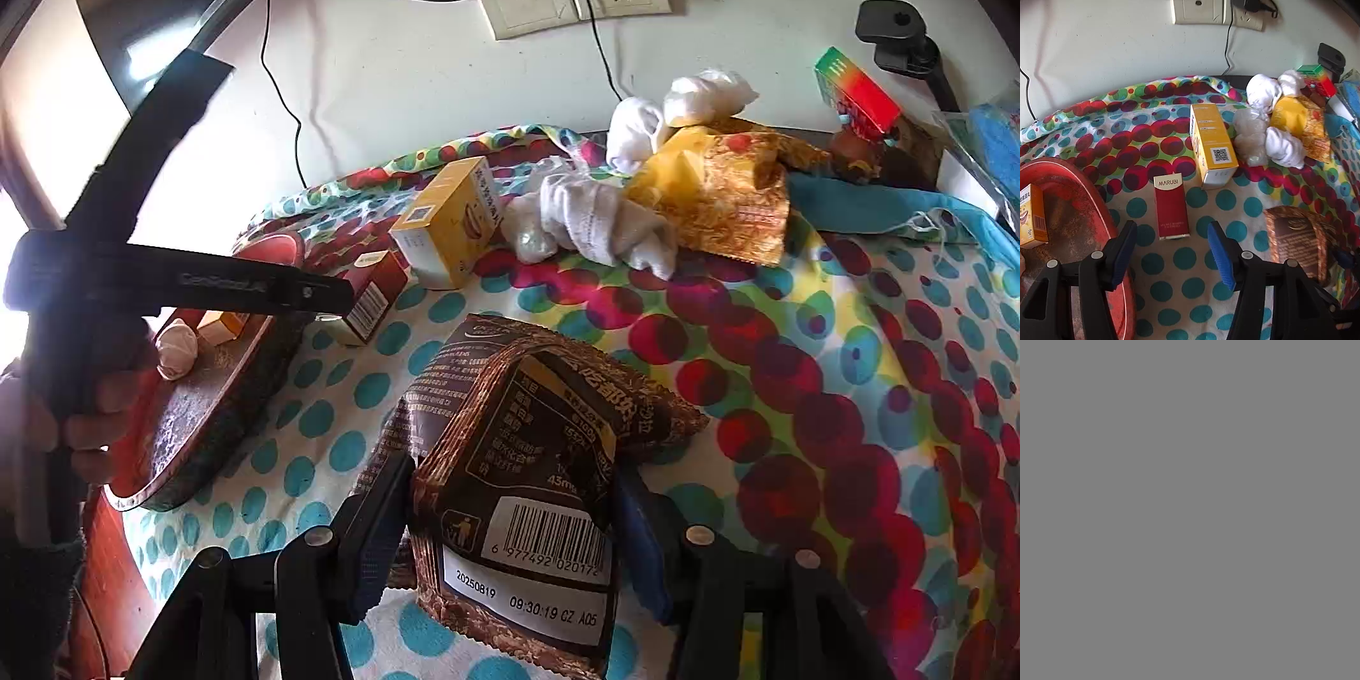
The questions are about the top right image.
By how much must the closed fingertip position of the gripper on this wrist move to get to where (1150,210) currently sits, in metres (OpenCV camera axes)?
(-0.029, 0.002, 0.044)

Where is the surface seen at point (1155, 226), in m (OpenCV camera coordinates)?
(-0.037, 0.061, 0.163)

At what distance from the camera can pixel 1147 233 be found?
0.16m

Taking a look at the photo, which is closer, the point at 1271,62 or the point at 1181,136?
the point at 1181,136

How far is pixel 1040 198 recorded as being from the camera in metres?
0.16

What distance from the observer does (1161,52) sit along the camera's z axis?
0.23 metres

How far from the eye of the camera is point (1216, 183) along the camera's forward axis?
166mm

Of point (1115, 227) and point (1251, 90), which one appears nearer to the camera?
point (1115, 227)

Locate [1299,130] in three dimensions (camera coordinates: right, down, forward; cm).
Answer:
(16.9, -6.3, 19.9)

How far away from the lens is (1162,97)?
0.26 metres

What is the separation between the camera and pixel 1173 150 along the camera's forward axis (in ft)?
0.68

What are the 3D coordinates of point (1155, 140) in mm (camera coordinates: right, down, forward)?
(-48, -42, 215)

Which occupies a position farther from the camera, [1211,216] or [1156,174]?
[1156,174]

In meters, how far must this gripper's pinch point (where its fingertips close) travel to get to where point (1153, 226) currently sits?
0.05

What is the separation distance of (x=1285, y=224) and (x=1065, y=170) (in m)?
0.25

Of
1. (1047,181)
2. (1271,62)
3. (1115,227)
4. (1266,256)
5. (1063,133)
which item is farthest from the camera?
(1271,62)

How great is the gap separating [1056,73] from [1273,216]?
40.2cm

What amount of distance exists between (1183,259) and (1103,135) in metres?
0.21

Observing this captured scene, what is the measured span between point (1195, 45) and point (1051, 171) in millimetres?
326

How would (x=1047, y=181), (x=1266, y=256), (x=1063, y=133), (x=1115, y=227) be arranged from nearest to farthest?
(x=1115, y=227) < (x=1266, y=256) < (x=1047, y=181) < (x=1063, y=133)

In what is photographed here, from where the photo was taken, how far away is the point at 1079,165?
19.3 cm

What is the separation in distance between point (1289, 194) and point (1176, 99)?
0.23 metres

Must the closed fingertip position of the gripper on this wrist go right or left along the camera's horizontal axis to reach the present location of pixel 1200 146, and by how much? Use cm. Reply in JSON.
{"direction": "right", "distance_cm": 2.5}

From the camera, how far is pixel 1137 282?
13.3 centimetres

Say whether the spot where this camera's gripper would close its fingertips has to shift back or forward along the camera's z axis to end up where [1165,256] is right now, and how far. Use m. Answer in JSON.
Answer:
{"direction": "forward", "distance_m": 0.022}

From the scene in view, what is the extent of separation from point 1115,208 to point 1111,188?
26 millimetres

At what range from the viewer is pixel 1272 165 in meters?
0.20
